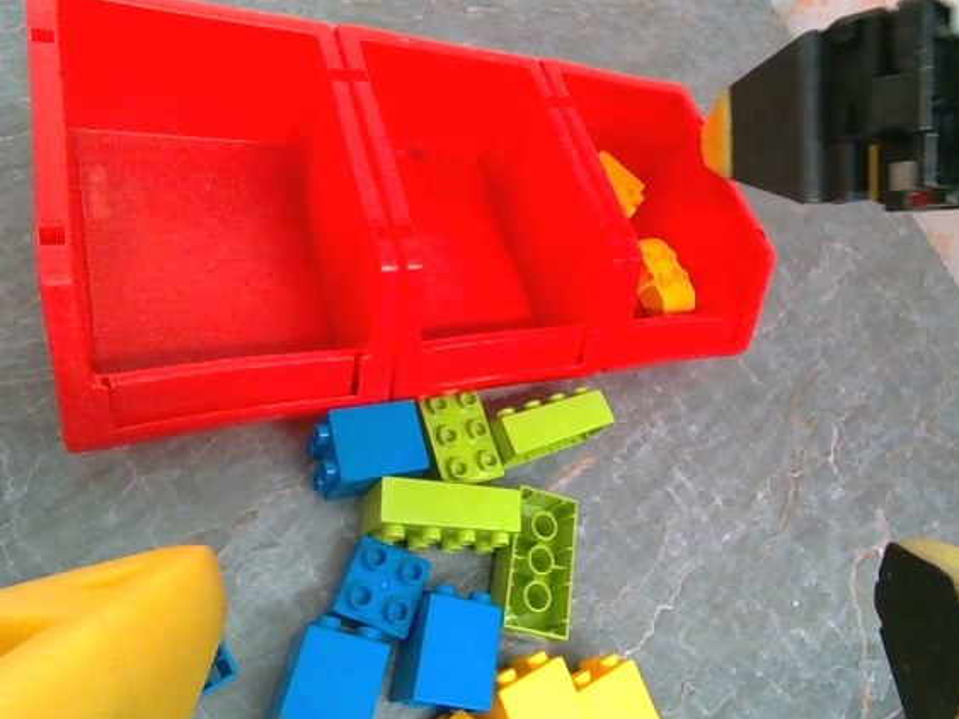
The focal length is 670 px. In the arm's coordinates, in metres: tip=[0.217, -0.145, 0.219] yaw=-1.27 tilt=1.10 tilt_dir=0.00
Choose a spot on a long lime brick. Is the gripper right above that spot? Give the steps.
Long lime brick: at (528, 433)
Spot straight below the gripper: (288, 680)
Offset right in the image ~ 0.090 m
Offset up in the image ~ 0.109 m
Image right, in the arm's axes = (cos(yaw), sin(yaw)) = (cos(-1.27), sin(-1.27)) = (0.296, -0.955)
Image up, in the arm's axes = (-sin(yaw), cos(yaw)) = (0.955, 0.296)
Move = offset right * image right + offset up * image up = 0.090 * (0.296, -0.955) + 0.109 * (0.955, 0.296) = (0.131, -0.054) m
Goal = tip + move = (0.217, -0.145) + (0.131, -0.054) = (0.348, -0.199) m
Distance to move = sqrt(0.131**2 + (-0.054)**2) = 0.142 m
Lined up (within 0.02 m)? 0.142 >= 0.02, so no
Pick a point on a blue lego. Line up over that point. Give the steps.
Blue lego: at (445, 667)
Spot straight below the gripper: (288, 680)
Offset right in the image ~ 0.056 m
Offset up in the image ~ 0.007 m
Image right, in the arm's axes = (cos(yaw), sin(yaw)) = (cos(-1.27), sin(-1.27)) = (0.296, -0.955)
Image up, in the arm's axes = (-sin(yaw), cos(yaw)) = (0.955, 0.296)
Move = offset right * image right + offset up * image up = 0.056 * (0.296, -0.955) + 0.007 * (0.955, 0.296) = (0.023, -0.051) m
Goal = tip + move = (0.217, -0.145) + (0.023, -0.051) = (0.240, -0.196) m
Distance to move = sqrt(0.023**2 + (-0.051)**2) = 0.056 m
Lined up before the move (within 0.02 m)? 0.056 >= 0.02, so no
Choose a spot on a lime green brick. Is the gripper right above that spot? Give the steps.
Lime green brick: at (418, 513)
Spot straight below the gripper: (288, 680)
Offset right in the image ~ 0.039 m
Offset up in the image ~ 0.063 m
Image right, in the arm's axes = (cos(yaw), sin(yaw)) = (cos(-1.27), sin(-1.27)) = (0.296, -0.955)
Image up, in the arm's axes = (-sin(yaw), cos(yaw)) = (0.955, 0.296)
Move = offset right * image right + offset up * image up = 0.039 * (0.296, -0.955) + 0.063 * (0.955, 0.296) = (0.072, -0.019) m
Goal = tip + move = (0.217, -0.145) + (0.072, -0.019) = (0.289, -0.164) m
Distance to move = sqrt(0.072**2 + (-0.019)**2) = 0.074 m
Lined up (within 0.02 m)? 0.074 >= 0.02, so no
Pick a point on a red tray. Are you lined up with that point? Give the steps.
Red tray: at (300, 217)
Spot straight below the gripper: (288, 680)
Offset right in the image ~ -0.031 m
Offset up in the image ~ 0.218 m
Image right, in the arm's axes = (cos(yaw), sin(yaw)) = (cos(-1.27), sin(-1.27)) = (0.296, -0.955)
Image up, in the arm's axes = (-sin(yaw), cos(yaw)) = (0.955, 0.296)
Move = offset right * image right + offset up * image up = -0.031 * (0.296, -0.955) + 0.218 * (0.955, 0.296) = (0.199, 0.094) m
Goal = tip + move = (0.217, -0.145) + (0.199, 0.094) = (0.416, -0.051) m
Distance to move = sqrt(0.199**2 + 0.094**2) = 0.220 m
Lined up (within 0.02 m)? 0.220 >= 0.02, so no
